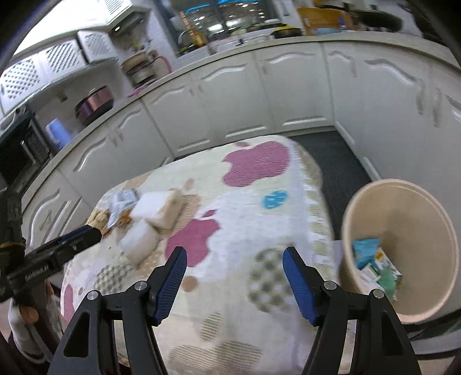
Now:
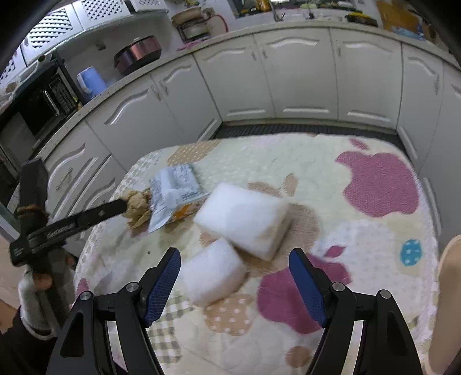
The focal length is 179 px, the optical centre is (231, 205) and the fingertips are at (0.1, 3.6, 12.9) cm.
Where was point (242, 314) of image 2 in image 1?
[156, 263]
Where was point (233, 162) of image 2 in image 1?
[158, 181]
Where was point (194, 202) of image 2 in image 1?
[132, 208]
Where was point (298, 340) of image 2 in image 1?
[189, 272]
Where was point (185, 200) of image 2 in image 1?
[127, 207]
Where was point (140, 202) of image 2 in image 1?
[103, 217]
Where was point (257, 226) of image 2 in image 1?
[157, 207]
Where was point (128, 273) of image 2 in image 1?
[98, 267]
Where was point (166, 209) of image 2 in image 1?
[116, 214]
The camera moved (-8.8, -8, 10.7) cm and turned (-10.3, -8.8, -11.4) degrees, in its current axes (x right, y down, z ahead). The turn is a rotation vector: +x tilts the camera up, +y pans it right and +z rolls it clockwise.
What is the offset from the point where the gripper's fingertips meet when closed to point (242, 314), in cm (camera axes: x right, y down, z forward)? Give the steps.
Same point in image 1: (156, 263)
Lens distortion: too large to triangulate
Depth ~ 14.1 cm
Right of the camera ~ 0.9 cm
Down from the camera ~ 10.0 cm
From the fingertips = (right, down, depth) - fingertips = (0.9, 10.0, 14.1) - (0.1, 3.6, 12.9) = (0.8, 6.4, 1.2) cm
Between the fingers? no
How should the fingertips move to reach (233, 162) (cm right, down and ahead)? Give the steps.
Same point in image 1: (158, 181)
Lens distortion: too large to triangulate
Depth ~ 27.1 cm
Right of the camera = (x - centre x) * depth / focal length = (233 - 231) * 27.1 / 179 = 0.3 cm
Down from the camera = (y - centre y) * depth / focal length = (162 - 205) * 27.1 / 179 = -6.5 cm
From the fingertips = (right, down, depth) - fingertips = (0.3, -6.5, 27.1) - (0.1, 3.6, 12.9) = (0.2, -10.1, 14.2) cm
Between the fingers? no
